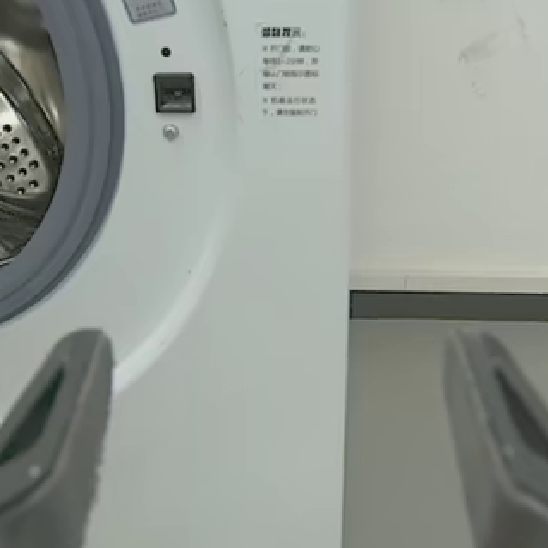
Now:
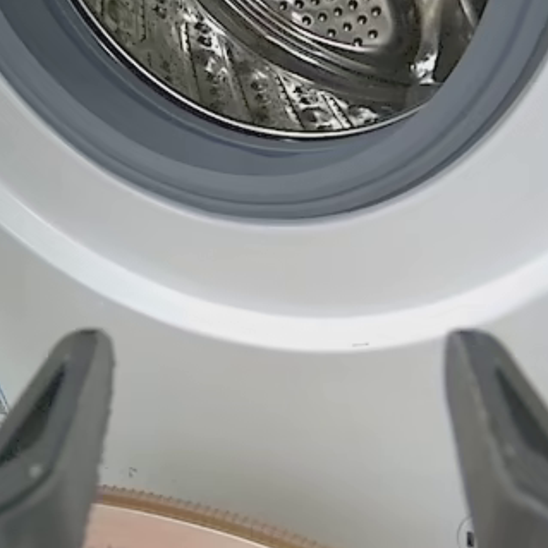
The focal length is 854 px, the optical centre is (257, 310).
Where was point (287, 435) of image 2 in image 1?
out of view
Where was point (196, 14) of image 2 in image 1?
out of view
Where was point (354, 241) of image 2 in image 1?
out of view
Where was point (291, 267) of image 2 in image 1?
out of view
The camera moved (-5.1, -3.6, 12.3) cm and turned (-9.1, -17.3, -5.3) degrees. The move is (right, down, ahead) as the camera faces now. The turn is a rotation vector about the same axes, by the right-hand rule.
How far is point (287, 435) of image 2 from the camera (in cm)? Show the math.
Match in image 1: out of view, so can't triangulate
Depth ≈ 56.7 cm
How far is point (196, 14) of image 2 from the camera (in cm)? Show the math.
Match in image 1: out of view, so can't triangulate
Depth ≈ 78.2 cm
